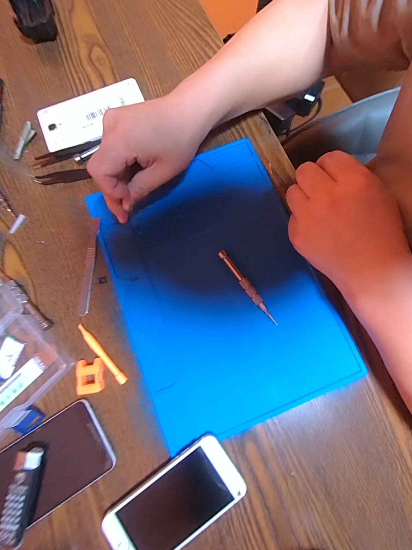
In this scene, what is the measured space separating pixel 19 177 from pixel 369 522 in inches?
22.18

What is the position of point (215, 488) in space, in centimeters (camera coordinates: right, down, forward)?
(1.0, 23.7, 25.5)

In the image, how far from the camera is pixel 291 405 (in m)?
0.246

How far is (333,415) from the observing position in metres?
0.246

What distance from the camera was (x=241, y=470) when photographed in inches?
9.40

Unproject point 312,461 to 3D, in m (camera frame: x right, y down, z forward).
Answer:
(0.111, 0.194, 0.239)

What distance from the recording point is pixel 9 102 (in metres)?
0.330

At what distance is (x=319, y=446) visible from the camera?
242 millimetres

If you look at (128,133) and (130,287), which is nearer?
(128,133)

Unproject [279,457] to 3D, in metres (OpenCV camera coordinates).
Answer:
(0.076, 0.190, 0.240)

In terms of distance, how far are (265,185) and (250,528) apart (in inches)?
14.70

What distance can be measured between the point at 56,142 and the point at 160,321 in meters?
0.278

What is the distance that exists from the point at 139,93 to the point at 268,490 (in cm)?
50.5

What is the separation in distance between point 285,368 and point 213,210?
0.203 meters

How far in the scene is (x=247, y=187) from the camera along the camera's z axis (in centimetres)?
29.5

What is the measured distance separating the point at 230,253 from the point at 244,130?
0.176m

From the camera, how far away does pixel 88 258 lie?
28.1 centimetres

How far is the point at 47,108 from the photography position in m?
0.315

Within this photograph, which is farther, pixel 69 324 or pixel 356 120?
pixel 356 120

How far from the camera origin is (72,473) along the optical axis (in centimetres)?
23.6

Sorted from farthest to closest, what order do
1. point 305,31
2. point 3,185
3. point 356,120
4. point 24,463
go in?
point 356,120
point 3,185
point 305,31
point 24,463

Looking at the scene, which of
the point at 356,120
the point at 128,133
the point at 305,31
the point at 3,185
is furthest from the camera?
the point at 356,120

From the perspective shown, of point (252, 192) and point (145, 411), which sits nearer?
point (145, 411)
